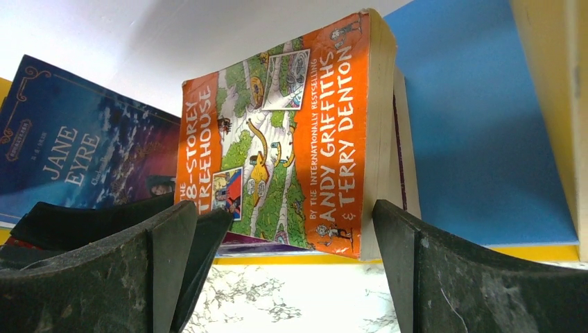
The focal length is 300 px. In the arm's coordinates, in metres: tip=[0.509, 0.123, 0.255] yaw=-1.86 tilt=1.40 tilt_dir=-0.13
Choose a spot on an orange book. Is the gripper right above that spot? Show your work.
Orange book: pixel (286, 152)
Where the gripper would land: (309, 215)
Offset right in the picture ≈ -0.009 m
Offset up in the picture ≈ 0.039 m
Picture right, in the arm's axes = (cos(yaw), sin(yaw)) = (cos(-1.86), sin(-1.86)) = (-0.285, -0.958)
Picture up, in the arm's axes = (-sin(yaw), cos(yaw)) = (0.958, -0.285)
Move = offset right · picture right + offset up · picture up = -0.009 · (-0.285, -0.958) + 0.039 · (0.958, -0.285) = (0.040, -0.002) m
Target = tip + move = (0.509, 0.123) + (0.040, -0.002) = (0.549, 0.121) m
Length of the move = √(0.040² + (-0.002)²) = 0.040 m
Lined up (within 0.02 m)? 0.040 ≥ 0.02, so no
